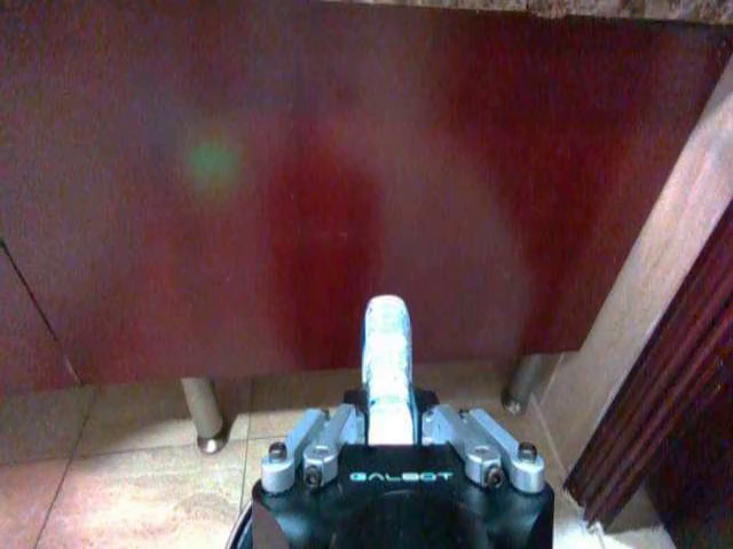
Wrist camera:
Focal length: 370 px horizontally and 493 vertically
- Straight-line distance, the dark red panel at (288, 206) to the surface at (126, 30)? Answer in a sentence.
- That's roughly 18.6 cm.
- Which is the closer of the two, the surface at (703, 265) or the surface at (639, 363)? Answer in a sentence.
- It looks like the surface at (703, 265) is nearer.
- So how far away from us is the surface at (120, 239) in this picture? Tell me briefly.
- 41.4 cm from the camera.
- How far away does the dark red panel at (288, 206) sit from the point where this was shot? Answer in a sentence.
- I'd estimate 42.5 cm.
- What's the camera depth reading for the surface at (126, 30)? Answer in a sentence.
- The depth is 32.1 cm.
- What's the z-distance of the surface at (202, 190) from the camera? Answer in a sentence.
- I'd estimate 40.1 cm.
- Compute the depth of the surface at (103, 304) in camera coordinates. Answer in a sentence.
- The depth is 45.4 cm.
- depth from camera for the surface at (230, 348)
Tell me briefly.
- Roughly 52.0 cm.
